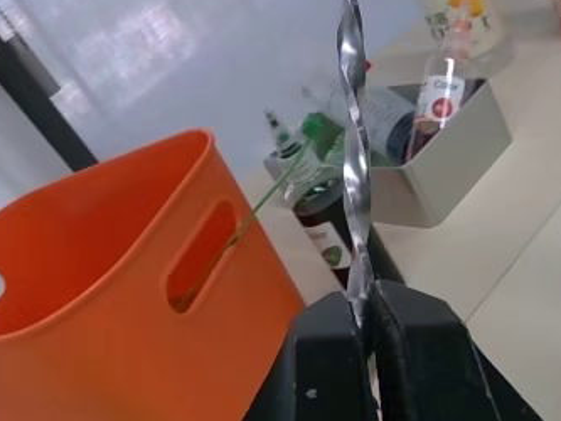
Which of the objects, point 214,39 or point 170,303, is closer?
point 170,303

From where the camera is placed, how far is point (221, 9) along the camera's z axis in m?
0.87

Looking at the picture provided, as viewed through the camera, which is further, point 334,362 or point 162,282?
point 162,282

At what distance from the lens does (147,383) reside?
327mm

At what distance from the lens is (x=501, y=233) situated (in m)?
0.42

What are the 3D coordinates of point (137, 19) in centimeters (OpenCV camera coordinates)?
(-17.1, -22.9, 81.2)

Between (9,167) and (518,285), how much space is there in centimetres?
56.6

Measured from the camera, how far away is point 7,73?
0.70 meters

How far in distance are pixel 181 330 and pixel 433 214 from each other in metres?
0.21

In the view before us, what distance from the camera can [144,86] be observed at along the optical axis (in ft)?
2.69

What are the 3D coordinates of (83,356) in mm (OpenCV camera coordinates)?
(-93, 69, 312)

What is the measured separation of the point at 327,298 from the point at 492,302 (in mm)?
315

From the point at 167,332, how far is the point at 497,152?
11.56 inches

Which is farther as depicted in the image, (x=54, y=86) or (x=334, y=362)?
(x=54, y=86)

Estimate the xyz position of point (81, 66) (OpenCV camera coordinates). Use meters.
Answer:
(-0.229, -0.165, 0.780)

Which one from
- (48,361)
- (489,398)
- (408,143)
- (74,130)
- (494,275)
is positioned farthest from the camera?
(74,130)

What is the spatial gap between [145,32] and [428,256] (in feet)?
1.70

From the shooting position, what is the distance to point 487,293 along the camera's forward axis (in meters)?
0.39

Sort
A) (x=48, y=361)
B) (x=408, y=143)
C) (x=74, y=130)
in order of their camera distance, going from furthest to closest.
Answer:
1. (x=74, y=130)
2. (x=408, y=143)
3. (x=48, y=361)

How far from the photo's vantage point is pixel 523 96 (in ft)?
1.80

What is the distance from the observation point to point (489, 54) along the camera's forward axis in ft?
1.94

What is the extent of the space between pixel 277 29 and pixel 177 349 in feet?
2.17

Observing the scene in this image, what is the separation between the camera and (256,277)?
38.5 centimetres
